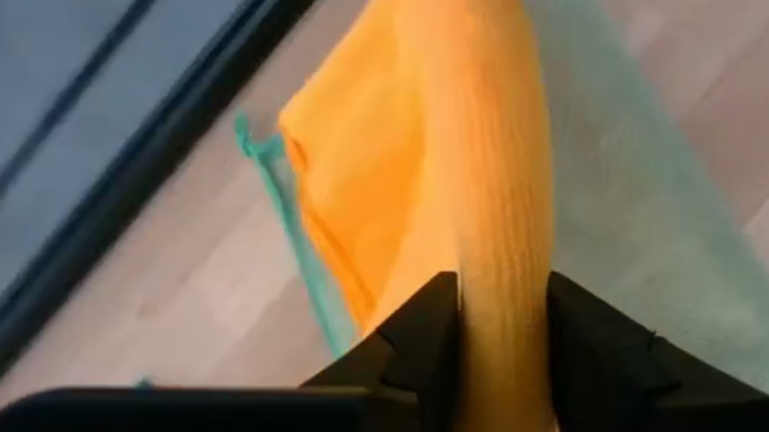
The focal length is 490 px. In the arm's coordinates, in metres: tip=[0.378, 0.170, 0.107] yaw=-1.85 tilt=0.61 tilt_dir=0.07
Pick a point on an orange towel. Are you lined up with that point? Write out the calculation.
Orange towel: pixel (500, 248)
Spot straight below the gripper: (501, 299)
Gap right in the image ≈ 0.003 m
Gap up in the image ≈ 0.009 m
Image right, in the arm's axes = (cos(yaw), sin(yaw)) = (cos(-1.85), sin(-1.85)) = (-0.276, -0.961)
Image up, in the arm's axes = (-sin(yaw), cos(yaw)) = (0.961, -0.276)
Move = gap right × image right + gap up × image up = 0.003 × (-0.276, -0.961) + 0.009 × (0.961, -0.276) = (0.008, -0.005) m
Target = tip + move = (0.378, 0.170) + (0.008, -0.005) = (0.386, 0.165) m
Distance to move = √(0.008² + (-0.005)²) = 0.009 m
Lined up (within 0.02 m)? 0.009 < 0.02, so yes
